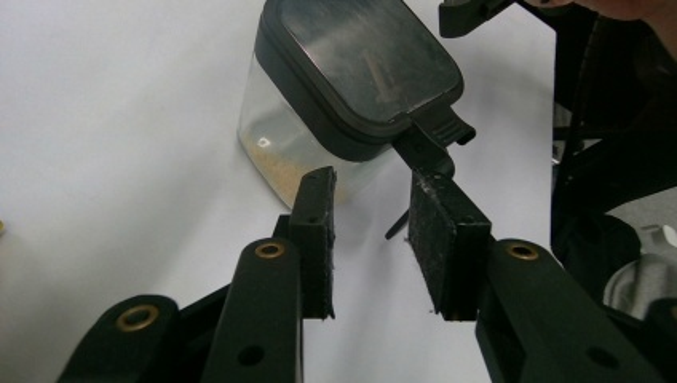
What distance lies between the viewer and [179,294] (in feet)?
0.506

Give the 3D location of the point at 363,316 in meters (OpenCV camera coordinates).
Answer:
(0.014, 0.066, 0.180)

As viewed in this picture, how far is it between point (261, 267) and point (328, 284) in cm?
2.1

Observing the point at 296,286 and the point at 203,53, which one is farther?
the point at 203,53

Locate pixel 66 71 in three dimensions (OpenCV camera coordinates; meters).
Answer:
(-0.141, -0.063, 0.179)

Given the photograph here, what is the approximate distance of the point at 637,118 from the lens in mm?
361

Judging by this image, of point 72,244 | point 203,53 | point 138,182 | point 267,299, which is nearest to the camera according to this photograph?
point 267,299

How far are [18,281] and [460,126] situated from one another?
0.185 m

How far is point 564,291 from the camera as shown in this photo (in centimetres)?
6.1

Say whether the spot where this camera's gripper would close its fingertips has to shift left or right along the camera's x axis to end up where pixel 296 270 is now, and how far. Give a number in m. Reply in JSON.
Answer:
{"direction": "left", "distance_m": 0.019}

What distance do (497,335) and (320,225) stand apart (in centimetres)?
4.3

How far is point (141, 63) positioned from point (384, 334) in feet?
0.664

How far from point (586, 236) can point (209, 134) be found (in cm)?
32.4

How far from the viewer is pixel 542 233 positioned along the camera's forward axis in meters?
0.256

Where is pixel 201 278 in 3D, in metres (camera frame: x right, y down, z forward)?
(-0.063, 0.041, 0.160)

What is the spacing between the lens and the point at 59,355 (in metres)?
0.131

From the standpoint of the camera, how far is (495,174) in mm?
265

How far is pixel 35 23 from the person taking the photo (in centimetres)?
18.4

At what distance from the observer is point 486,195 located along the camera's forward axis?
0.252 m

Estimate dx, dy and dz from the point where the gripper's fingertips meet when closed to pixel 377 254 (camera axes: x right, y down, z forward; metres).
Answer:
(0.013, 0.030, 0.086)

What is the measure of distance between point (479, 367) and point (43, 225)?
22.6cm

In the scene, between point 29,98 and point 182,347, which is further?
point 29,98

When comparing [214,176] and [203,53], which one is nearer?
[214,176]

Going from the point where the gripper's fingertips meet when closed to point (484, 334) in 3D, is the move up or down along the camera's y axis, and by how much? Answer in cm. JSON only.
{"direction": "down", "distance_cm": 2.4}

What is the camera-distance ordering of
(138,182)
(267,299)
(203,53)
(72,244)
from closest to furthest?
(267,299)
(72,244)
(138,182)
(203,53)

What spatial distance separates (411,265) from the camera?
0.204 metres

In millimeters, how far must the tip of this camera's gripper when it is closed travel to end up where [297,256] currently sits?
45
